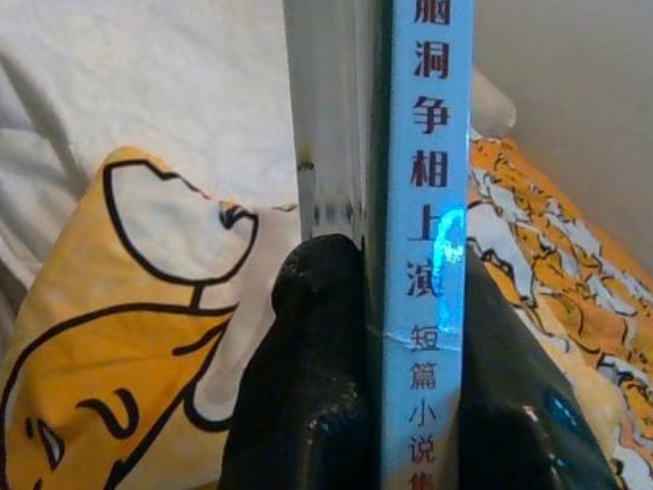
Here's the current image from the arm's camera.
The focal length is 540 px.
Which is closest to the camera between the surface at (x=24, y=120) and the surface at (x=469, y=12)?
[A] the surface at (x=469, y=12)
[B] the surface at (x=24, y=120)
A
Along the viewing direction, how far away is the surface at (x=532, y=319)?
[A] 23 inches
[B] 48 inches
A
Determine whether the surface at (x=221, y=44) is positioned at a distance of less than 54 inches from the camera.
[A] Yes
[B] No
A
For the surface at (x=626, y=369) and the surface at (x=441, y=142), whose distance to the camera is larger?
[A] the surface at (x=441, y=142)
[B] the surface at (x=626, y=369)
B
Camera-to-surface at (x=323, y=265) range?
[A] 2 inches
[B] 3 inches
B
